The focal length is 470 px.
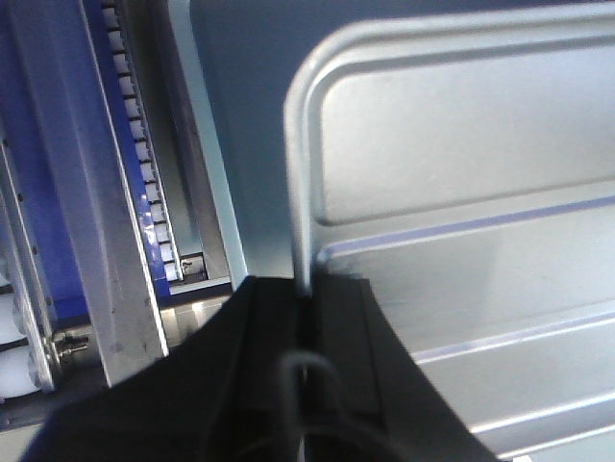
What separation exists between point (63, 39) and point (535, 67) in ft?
0.75

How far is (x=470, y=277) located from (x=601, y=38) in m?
0.07

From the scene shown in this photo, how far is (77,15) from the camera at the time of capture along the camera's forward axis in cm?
24.8

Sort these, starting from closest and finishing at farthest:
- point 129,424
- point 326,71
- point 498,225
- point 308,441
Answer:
point 129,424
point 308,441
point 326,71
point 498,225

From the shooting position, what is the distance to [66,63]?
0.25m

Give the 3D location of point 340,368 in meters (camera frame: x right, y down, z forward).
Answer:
(0.007, 0.026, 0.077)

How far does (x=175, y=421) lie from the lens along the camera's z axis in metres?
0.06

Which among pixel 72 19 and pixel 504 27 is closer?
pixel 504 27

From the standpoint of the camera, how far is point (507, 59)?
122 mm

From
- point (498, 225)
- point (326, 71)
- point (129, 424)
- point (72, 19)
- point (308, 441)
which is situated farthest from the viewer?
point (72, 19)

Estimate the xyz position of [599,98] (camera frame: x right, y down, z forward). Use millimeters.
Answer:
(83, -30, 131)

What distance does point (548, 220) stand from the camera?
0.14 meters

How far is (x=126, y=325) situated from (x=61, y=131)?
4.35 inches

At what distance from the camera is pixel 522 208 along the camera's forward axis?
0.14m

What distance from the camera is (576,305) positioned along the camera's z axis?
161mm

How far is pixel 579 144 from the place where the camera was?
0.446 ft

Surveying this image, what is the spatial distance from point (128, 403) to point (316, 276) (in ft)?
0.18

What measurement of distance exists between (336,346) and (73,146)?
217 millimetres

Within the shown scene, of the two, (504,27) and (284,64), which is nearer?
(504,27)

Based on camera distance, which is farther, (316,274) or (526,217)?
(526,217)

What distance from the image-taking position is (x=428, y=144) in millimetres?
126

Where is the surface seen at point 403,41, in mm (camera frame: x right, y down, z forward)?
(25, -39, 110)

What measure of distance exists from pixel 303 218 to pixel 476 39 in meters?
0.06
